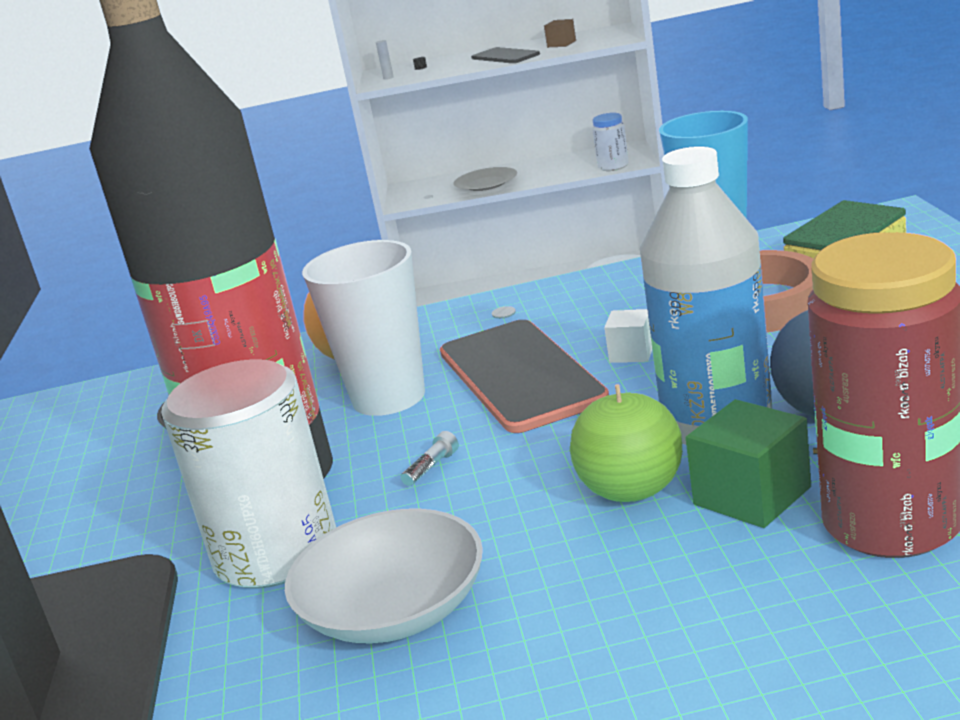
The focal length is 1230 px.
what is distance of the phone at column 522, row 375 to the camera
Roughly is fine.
85 cm.
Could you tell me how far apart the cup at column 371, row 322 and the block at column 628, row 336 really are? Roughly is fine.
18 cm.
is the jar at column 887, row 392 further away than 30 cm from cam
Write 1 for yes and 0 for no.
1
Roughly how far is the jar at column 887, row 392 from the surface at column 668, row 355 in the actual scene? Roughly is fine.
17 cm.
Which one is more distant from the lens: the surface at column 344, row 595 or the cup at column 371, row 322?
The cup at column 371, row 322.
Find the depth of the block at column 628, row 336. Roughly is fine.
84 cm.
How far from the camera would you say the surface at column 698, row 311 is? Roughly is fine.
69 cm.
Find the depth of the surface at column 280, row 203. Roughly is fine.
386 cm.
